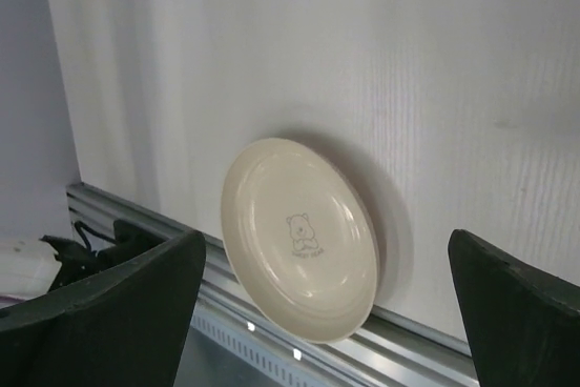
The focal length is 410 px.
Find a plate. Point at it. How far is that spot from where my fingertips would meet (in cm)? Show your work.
Where the fingertips would meet: pixel (326, 236), depth ~ 14.9 cm
Plate: pixel (297, 231), depth ~ 40.9 cm
Forward = object depth - fingertip depth = 40.9 - 14.9 = 26.0 cm
Right of the fingertips ~ -3.4 cm
Down from the fingertips ~ 3.1 cm
Distance = sqrt(forward**2 + right**2 + down**2) = sqrt(26.0**2 + (-3.4)**2 + 3.1**2) = 26.4 cm
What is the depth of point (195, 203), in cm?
51.2
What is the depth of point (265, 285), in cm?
44.3
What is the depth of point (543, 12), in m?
0.234
